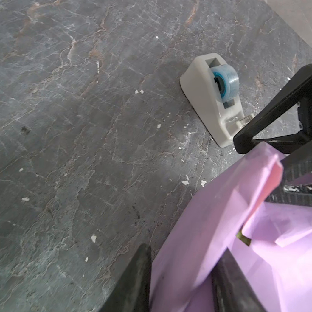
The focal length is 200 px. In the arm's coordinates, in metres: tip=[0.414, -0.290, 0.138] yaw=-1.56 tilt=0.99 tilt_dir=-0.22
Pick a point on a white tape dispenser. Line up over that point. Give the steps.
White tape dispenser: pixel (212, 96)
Spot straight below the gripper: (180, 257)
Offset right in the image ≈ 0.073 m
Offset up in the image ≈ 0.172 m
Image right, in the arm's axes = (cos(yaw), sin(yaw)) = (cos(-1.56), sin(-1.56)) = (0.011, -1.000)
Image up, in the arm's axes = (-sin(yaw), cos(yaw)) = (1.000, 0.011)
Move = offset right × image right + offset up × image up = 0.073 × (0.011, -1.000) + 0.172 × (1.000, 0.011) = (0.173, -0.071) m
Target = tip + move = (0.414, -0.290) + (0.173, -0.071) = (0.587, -0.361) m
Distance to move = √(0.173² + (-0.071)²) = 0.187 m
Lined up before the move (within 0.02 m)? 0.187 ≥ 0.02, so no
